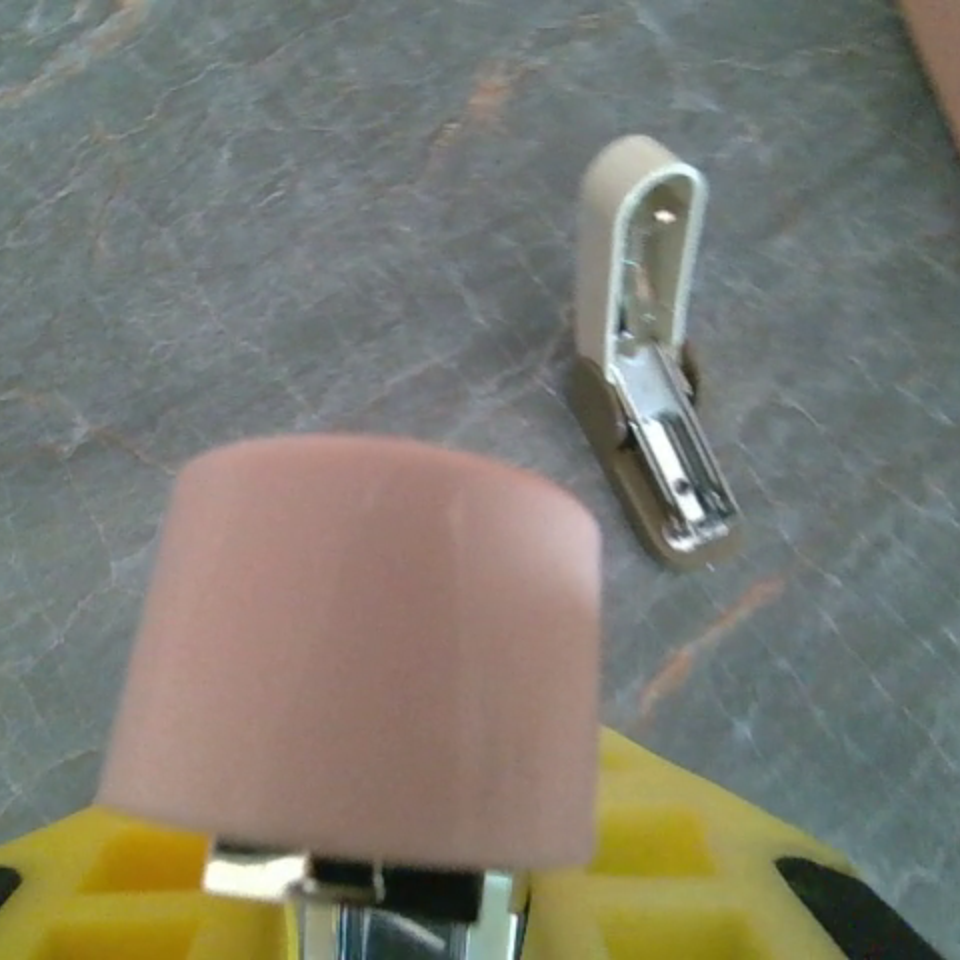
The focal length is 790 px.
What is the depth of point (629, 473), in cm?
21.4
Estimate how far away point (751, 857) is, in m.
0.063
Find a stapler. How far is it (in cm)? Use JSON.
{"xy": [651, 381], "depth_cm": 20.7}
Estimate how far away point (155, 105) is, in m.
0.232
